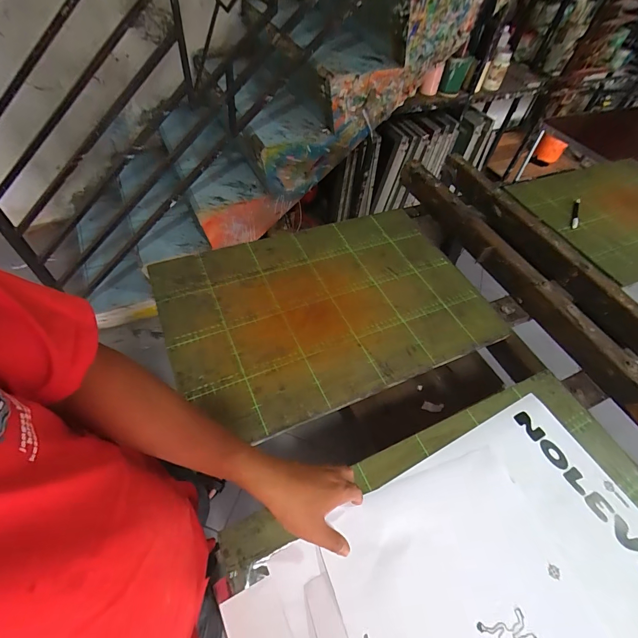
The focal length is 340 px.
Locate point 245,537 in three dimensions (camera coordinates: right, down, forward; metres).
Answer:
(-0.090, 0.267, 0.419)

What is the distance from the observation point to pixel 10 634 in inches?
6.90

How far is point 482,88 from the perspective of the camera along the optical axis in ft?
5.590

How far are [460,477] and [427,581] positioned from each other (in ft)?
0.439

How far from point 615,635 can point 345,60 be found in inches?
62.15

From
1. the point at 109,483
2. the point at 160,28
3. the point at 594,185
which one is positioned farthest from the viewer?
the point at 160,28

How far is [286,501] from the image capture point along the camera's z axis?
0.357 metres

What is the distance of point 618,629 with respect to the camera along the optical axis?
39.8 cm

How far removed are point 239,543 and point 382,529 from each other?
178mm

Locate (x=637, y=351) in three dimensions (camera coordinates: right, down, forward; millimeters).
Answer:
(603, 61, 649)

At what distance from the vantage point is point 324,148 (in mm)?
1334

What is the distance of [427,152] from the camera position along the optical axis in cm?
173.1

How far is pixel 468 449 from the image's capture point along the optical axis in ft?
1.662

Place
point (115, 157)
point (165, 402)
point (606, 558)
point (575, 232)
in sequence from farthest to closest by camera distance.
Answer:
1. point (115, 157)
2. point (575, 232)
3. point (606, 558)
4. point (165, 402)

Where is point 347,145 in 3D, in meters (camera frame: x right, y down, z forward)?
(0.112, -0.695, 1.371)

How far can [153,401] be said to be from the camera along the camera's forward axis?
1.135 ft

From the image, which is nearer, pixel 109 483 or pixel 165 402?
pixel 109 483

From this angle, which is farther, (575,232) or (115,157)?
(115,157)

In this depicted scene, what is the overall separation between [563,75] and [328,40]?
60.49 inches

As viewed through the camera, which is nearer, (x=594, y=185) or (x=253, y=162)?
(x=594, y=185)

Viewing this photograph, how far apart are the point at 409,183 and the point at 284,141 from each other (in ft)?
2.092

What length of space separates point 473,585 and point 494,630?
42 mm

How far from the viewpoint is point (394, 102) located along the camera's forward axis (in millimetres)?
1349
